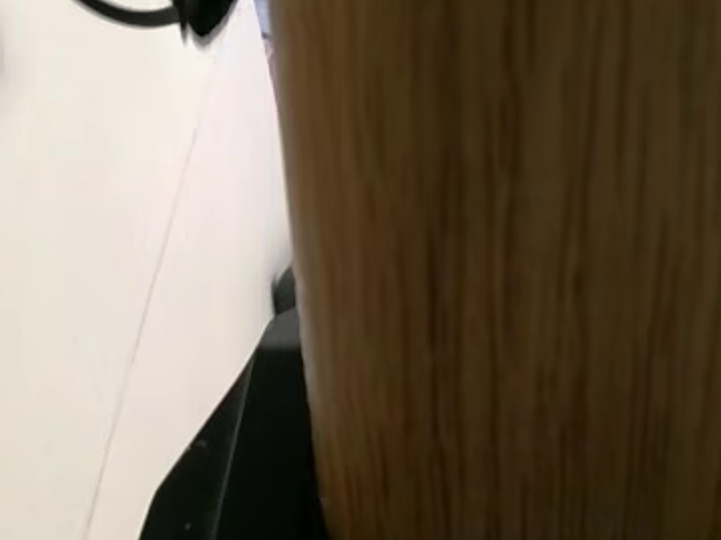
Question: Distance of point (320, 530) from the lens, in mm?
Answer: 63 millimeters

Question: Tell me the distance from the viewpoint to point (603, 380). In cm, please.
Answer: 5 centimeters

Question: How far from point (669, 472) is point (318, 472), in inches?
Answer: 1 inch

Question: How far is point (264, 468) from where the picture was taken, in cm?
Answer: 7 centimeters

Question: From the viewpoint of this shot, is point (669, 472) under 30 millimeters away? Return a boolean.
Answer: false

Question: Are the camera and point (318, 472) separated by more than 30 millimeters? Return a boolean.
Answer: true

